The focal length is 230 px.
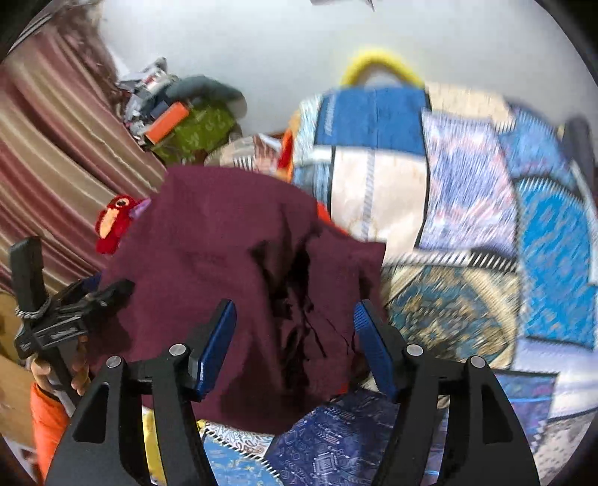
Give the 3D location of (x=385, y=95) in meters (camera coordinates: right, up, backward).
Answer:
(0.177, 0.289, -0.342)

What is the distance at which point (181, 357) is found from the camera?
70mm

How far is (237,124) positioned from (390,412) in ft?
5.807

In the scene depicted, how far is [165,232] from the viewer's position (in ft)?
0.695

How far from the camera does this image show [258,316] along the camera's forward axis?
0.543ft

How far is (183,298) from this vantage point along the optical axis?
0.174m

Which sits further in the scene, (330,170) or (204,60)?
(204,60)

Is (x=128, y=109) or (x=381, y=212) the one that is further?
(x=128, y=109)

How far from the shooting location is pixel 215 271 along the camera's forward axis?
187 millimetres

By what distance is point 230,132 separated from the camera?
4.537 ft

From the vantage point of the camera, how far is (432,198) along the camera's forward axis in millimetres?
294

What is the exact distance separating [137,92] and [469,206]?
1757 mm

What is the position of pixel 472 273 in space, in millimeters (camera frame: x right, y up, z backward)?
(191, -27, -190)

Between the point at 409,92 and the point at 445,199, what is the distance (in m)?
0.239

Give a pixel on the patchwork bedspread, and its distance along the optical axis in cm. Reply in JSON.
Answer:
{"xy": [467, 232], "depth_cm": 21.9}

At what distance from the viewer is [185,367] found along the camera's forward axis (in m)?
0.070

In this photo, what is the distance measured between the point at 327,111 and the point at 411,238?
0.269 metres

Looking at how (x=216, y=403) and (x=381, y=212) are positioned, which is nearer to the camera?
(x=216, y=403)
